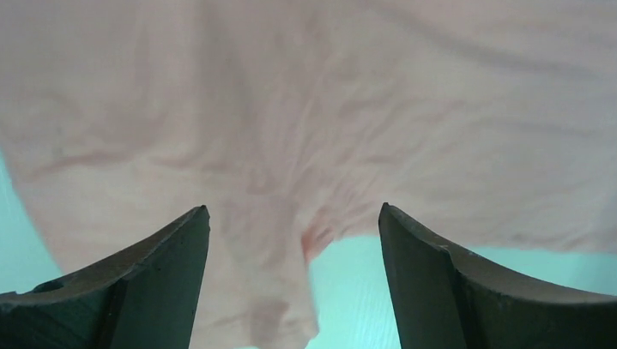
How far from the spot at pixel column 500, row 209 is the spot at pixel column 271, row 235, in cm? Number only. 20.0
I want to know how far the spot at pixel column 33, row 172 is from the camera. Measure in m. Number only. 0.215
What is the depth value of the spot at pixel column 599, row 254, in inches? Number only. 15.0
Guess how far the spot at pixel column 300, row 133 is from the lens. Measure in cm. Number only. 25.1
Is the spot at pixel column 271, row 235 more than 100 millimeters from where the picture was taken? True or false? true
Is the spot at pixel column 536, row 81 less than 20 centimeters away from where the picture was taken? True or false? false
